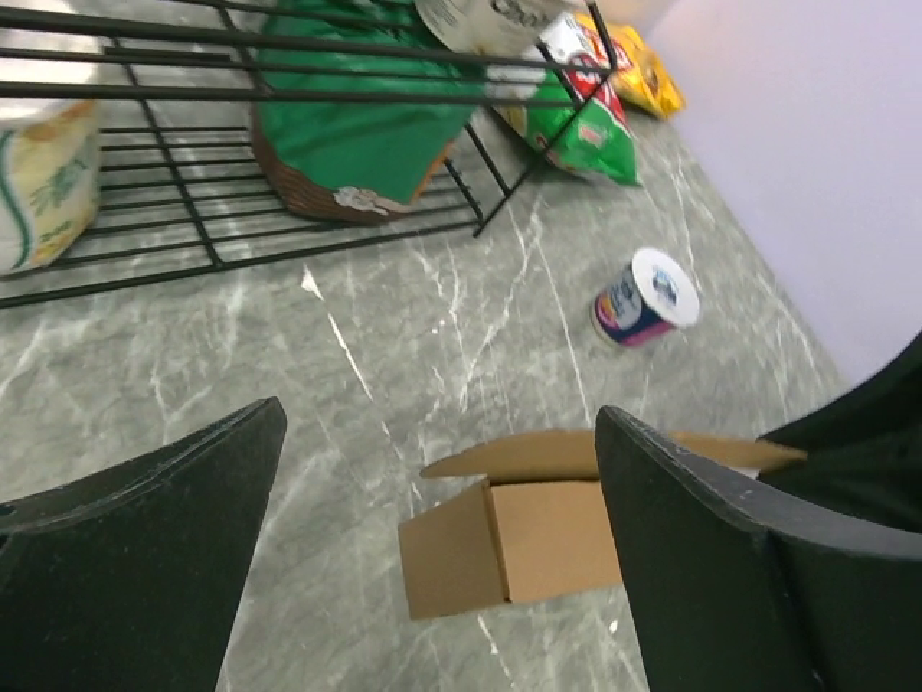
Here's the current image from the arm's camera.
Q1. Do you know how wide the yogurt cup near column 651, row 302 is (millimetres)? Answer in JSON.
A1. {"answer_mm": 57}

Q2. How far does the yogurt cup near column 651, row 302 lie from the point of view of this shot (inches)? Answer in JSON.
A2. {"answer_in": 16.9}

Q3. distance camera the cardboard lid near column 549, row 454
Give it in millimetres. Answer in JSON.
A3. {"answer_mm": 242}

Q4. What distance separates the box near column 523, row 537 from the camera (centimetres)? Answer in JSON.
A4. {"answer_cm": 24.9}

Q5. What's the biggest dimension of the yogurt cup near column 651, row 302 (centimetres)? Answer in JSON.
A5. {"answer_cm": 8.0}

